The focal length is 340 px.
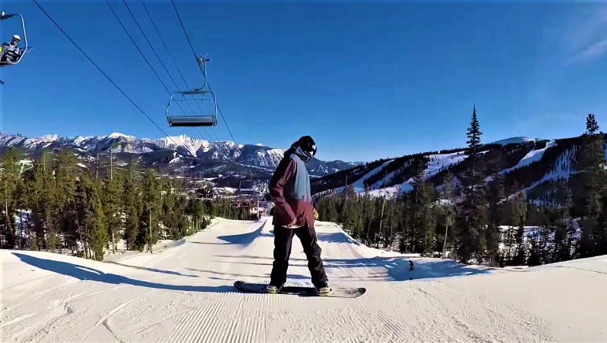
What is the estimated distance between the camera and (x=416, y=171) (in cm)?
4919

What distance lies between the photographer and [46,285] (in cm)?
573

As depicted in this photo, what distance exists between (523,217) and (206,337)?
63.3 meters

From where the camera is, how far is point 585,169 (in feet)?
113

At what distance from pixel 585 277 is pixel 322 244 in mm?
36394

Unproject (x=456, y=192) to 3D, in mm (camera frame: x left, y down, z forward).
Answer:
(-22612, 3023, 50438)

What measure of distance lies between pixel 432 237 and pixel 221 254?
29792 millimetres

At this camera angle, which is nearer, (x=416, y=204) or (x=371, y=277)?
(x=371, y=277)

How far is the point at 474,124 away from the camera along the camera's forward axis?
63688 millimetres

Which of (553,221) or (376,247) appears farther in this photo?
(376,247)

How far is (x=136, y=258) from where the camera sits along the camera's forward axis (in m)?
29.9

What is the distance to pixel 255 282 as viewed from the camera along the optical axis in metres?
7.07

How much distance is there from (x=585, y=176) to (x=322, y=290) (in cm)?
4004

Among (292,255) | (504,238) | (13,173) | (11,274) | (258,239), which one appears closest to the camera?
(11,274)

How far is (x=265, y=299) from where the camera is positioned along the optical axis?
5.19m

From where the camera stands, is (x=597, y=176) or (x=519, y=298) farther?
(x=597, y=176)

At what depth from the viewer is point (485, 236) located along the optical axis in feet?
119

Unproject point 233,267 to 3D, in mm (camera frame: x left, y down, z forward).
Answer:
(4756, 6556, 23312)

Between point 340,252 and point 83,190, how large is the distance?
92.7ft

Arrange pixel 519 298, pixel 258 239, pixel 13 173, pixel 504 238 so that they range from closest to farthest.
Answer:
pixel 519 298 → pixel 258 239 → pixel 13 173 → pixel 504 238

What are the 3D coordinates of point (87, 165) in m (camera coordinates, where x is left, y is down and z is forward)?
(44.92, -1.31, 71.00)

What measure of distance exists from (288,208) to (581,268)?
6.53 m

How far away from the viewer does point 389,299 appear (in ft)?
17.6
